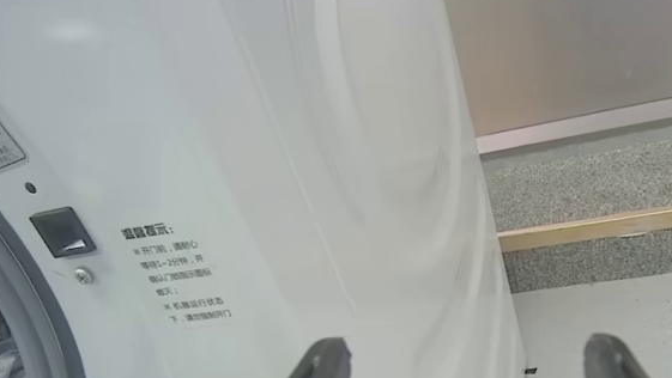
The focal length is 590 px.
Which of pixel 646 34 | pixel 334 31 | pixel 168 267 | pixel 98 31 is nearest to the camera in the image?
pixel 98 31

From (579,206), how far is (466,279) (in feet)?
1.578

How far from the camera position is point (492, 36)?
3.625 feet

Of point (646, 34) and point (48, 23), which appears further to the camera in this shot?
point (646, 34)

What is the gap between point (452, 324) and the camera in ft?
1.500

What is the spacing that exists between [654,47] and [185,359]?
1046 mm

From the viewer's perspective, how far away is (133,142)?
23.8 centimetres

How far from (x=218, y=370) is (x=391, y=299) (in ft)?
0.380

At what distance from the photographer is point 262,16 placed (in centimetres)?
27.5

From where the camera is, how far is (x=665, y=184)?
0.874 m

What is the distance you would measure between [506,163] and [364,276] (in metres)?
0.895

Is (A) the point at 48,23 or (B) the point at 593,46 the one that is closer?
(A) the point at 48,23

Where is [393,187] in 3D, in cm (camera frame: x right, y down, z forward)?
(3.7, -0.1, 38.6)

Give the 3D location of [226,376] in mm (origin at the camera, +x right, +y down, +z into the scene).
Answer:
(-50, 86, 278)

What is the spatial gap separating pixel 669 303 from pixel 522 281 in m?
0.232

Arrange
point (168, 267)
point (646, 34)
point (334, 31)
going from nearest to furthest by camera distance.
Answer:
point (168, 267)
point (334, 31)
point (646, 34)

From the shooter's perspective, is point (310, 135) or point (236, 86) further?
point (310, 135)

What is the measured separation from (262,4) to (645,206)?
765 millimetres

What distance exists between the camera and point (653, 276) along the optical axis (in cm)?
84.9

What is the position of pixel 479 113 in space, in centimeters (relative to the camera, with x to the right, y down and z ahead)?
(28.1, -15.3, 116.2)

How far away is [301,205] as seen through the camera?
10.97 inches

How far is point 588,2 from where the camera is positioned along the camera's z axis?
1.033 meters

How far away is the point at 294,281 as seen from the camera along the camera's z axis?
264mm
